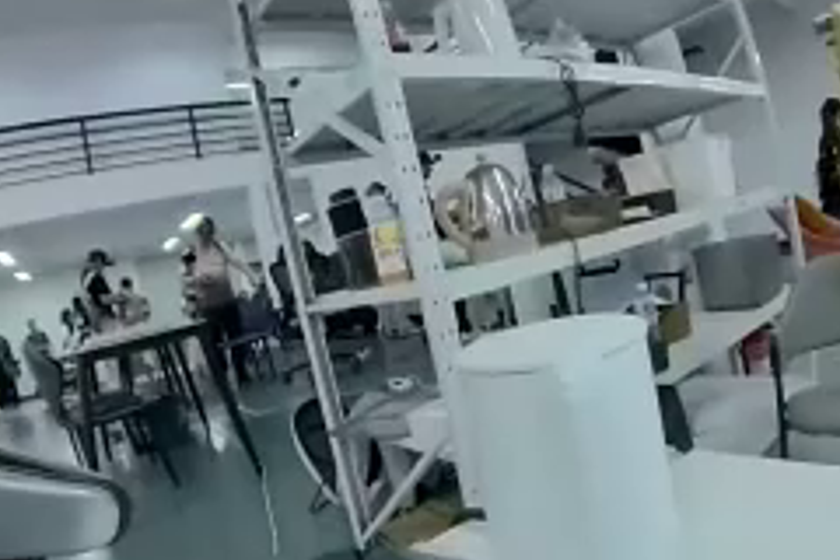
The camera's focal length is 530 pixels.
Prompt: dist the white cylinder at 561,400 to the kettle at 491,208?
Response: 86.8 centimetres.

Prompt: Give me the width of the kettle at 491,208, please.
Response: 19.4 centimetres.

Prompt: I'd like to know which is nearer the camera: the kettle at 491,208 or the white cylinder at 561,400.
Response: The white cylinder.

